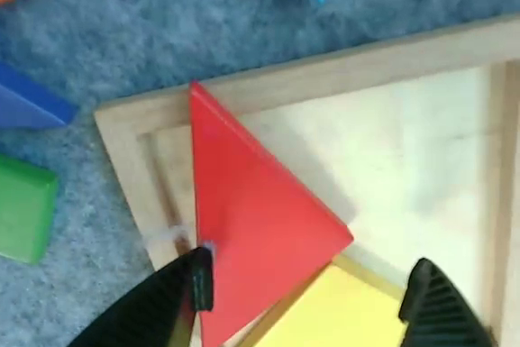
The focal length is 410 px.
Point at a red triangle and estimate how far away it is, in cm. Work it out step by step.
Position in the image: (270, 229)
Edge pixels: (196, 219), (331, 212)
Apparent size = sqrt((331 - 196)^2 + (219 - 212)^2) = 135 px
Actual size: about 3.8 cm
Distance from the camera = focal length * actual size / apparent size = 410 * 3.8 / 135 = 11.5 cm
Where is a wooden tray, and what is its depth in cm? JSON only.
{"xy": [398, 128], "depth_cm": 11.6}
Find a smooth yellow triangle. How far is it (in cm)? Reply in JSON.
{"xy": [338, 322], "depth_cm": 14.0}
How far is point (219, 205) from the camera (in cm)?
11.3
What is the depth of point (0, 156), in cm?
12.5
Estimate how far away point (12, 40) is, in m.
0.114
